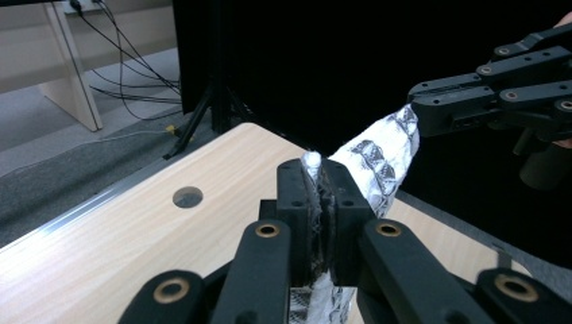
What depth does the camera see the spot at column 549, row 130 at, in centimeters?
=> Roughly 14.0 centimeters.
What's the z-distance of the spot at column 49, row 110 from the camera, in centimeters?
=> 161.7 centimeters from the camera.
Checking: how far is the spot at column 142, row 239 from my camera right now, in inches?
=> Estimated at 16.5 inches.
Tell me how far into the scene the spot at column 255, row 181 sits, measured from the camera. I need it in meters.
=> Around 0.533 meters.
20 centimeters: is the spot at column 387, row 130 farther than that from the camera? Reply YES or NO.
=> NO
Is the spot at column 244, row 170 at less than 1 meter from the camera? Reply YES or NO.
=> YES
